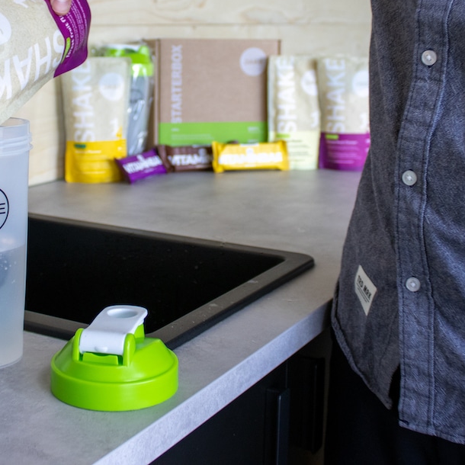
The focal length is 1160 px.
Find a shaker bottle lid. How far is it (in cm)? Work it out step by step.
Position in the image: (114, 364)
Endpoints: (51, 371), (176, 357)
Size in the image = √((176 − 51)² + (371 − 357)²) = 126 px
True size ≈ 10.2 cm
Distance = focal length × true size ÷ size in the image = 1160 × 10.2 ÷ 126 = 93.9 cm
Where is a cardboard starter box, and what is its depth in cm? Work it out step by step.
Position in the image: (210, 90)
Endpoints: (153, 110), (280, 52)
Size in the image = √((280 − 153)² + (110 − 52)²) = 140 px
True size ≈ 22.5 cm
Distance = focal length × true size ÷ size in the image = 1160 × 22.5 ÷ 140 = 186.4 cm
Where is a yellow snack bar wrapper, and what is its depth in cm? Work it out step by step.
Position in the image: (250, 155)
Endpoints: (214, 155), (288, 155)
Size in the image = 288 − 214 = 74 px
True size ≈ 11.9 cm
Distance = focal length × true size ÷ size in the image = 1160 × 11.9 ÷ 74 = 186.5 cm
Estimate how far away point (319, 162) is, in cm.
193.0
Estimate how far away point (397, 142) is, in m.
1.074
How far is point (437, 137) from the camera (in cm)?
105.0
